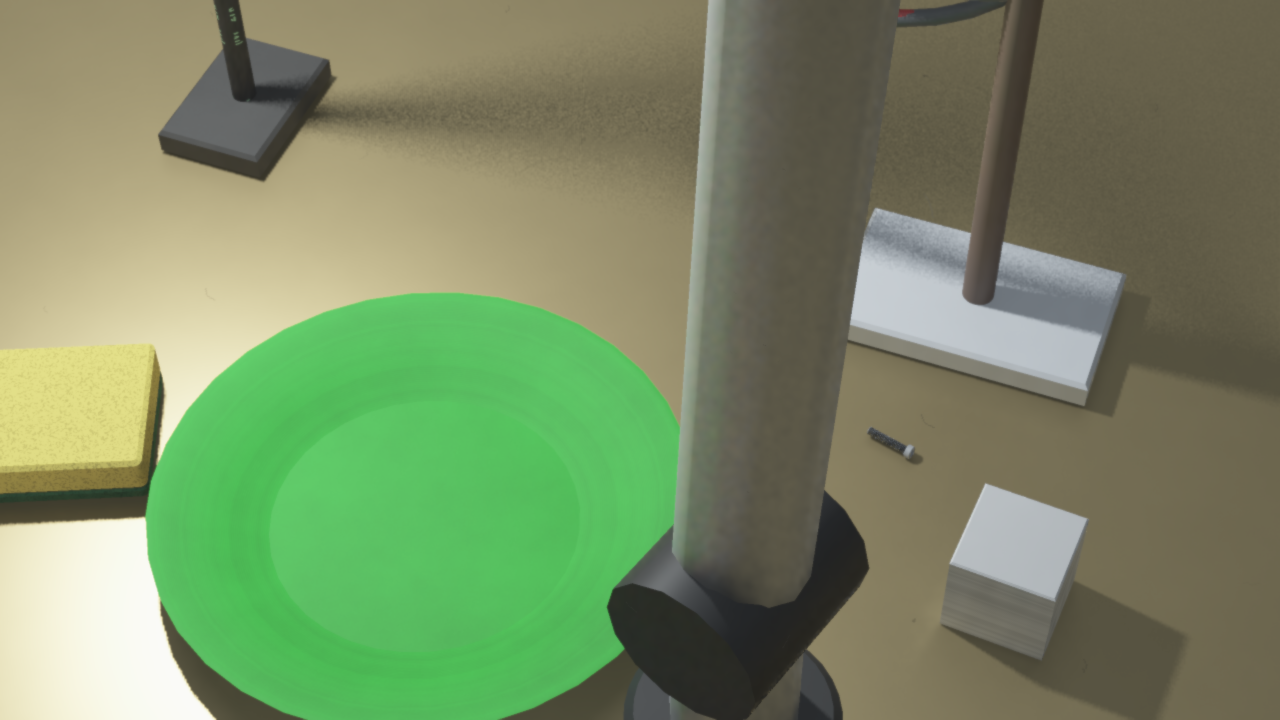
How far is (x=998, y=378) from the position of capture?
1040 millimetres

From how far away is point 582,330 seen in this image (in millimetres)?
1037

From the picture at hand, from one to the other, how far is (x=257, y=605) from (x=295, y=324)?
0.489 feet

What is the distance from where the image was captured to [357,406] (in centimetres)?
103.1

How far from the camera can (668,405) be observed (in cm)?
100.7

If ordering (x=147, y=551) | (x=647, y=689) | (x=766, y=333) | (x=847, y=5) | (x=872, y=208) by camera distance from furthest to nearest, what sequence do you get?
(x=872, y=208) → (x=147, y=551) → (x=647, y=689) → (x=766, y=333) → (x=847, y=5)

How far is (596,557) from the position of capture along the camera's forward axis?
972 mm

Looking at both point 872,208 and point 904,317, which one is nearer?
point 904,317

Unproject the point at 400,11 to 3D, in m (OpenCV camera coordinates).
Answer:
(-0.131, -0.191, 1.219)

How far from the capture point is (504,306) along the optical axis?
41.25 inches

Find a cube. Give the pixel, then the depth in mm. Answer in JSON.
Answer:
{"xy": [1013, 571], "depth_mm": 919}

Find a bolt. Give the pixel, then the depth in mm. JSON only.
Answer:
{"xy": [892, 442], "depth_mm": 1015}

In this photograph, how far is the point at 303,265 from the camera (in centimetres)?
109.7

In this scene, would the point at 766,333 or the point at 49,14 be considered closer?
the point at 766,333

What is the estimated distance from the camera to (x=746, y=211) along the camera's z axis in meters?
0.630

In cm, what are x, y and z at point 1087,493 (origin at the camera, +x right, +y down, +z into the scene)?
(20.2, 6.0, 100.1)

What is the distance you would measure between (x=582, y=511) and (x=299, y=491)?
0.421 feet

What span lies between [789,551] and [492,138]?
0.446 meters

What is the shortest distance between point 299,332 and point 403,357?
0.050 meters
